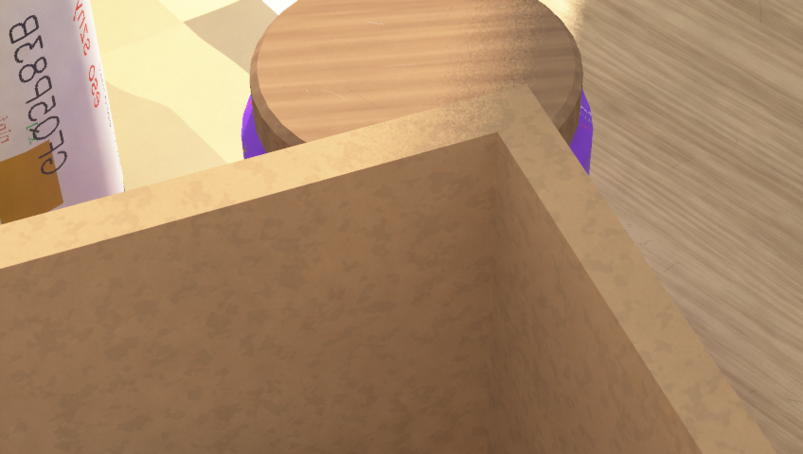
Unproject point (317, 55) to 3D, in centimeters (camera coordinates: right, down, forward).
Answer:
(-2.1, -4.2, 40.9)

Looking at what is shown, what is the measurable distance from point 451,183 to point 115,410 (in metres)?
0.082

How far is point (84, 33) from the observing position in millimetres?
447

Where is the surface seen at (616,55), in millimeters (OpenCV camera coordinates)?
(78, -62, 605)

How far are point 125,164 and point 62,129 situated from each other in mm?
119

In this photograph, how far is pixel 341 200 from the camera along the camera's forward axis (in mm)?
320

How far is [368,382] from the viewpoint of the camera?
0.361m

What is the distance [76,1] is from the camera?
0.437m

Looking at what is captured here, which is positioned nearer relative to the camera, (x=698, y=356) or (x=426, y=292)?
(x=698, y=356)

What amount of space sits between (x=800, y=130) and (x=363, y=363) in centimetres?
27.0

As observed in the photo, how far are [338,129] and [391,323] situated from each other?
6.0cm

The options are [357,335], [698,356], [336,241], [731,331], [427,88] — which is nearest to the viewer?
[698,356]

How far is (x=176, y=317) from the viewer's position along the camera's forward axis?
325mm

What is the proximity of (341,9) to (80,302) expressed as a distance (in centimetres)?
13.6

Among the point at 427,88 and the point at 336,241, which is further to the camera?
the point at 427,88

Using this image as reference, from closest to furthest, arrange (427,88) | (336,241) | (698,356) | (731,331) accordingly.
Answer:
(698,356) → (336,241) → (427,88) → (731,331)

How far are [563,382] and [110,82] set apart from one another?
12.39 inches

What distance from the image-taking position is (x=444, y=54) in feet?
1.339

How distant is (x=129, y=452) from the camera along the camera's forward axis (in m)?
0.347

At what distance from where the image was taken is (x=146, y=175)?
56.3 centimetres

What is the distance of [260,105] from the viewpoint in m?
0.398

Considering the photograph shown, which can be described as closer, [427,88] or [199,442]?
[199,442]

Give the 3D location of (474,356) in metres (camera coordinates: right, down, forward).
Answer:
(0.016, 0.029, 0.368)
